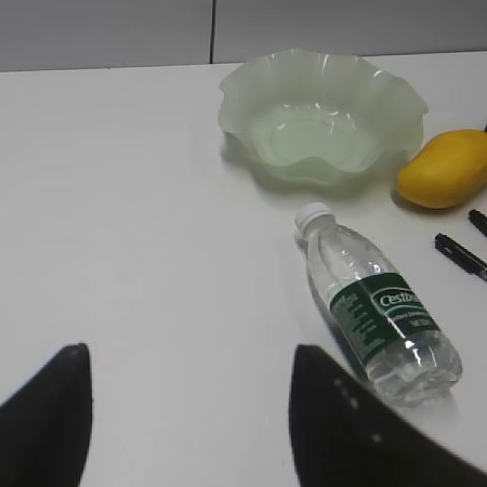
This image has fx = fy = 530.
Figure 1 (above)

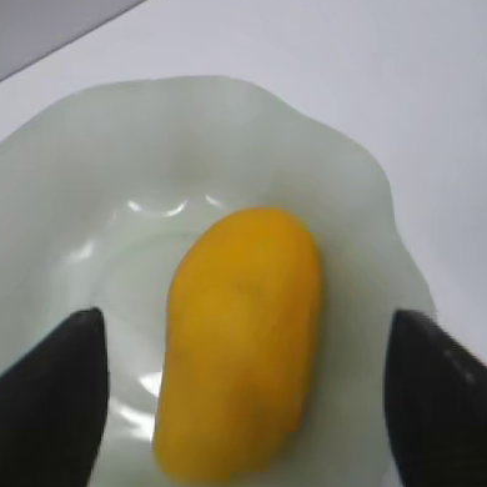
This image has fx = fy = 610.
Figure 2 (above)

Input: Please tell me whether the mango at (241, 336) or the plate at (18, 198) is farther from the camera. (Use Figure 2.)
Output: The plate
